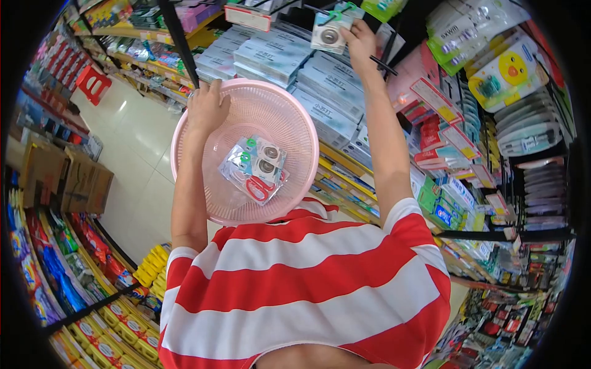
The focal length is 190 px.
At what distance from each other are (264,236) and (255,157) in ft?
0.710

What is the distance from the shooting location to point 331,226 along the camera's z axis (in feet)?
1.001

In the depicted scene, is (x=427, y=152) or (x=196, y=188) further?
(x=427, y=152)

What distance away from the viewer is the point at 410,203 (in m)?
0.243

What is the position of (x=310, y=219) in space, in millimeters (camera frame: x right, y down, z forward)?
(29, 61, 334)

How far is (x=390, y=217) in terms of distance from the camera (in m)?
0.262

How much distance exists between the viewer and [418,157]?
456 mm

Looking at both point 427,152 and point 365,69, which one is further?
point 427,152

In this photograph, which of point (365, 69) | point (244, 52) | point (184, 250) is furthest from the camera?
point (244, 52)

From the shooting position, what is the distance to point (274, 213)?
1.354ft

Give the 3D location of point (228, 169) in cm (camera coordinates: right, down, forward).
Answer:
(-15.8, -4.0, 44.0)

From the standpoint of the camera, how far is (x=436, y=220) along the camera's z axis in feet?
1.924

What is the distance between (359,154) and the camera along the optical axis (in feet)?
1.831

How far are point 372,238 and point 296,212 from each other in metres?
0.189

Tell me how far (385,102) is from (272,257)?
0.311 m

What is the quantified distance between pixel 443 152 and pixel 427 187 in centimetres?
25.2

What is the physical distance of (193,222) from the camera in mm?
297

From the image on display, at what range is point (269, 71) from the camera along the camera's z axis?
42.9 cm

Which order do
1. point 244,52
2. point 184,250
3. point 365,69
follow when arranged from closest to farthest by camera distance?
1. point 184,250
2. point 365,69
3. point 244,52

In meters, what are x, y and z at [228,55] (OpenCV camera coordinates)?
(-0.211, -0.421, 0.477)

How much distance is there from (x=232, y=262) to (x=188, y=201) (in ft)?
0.457

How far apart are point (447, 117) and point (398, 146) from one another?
0.109 meters

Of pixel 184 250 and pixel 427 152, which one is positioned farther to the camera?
pixel 427 152
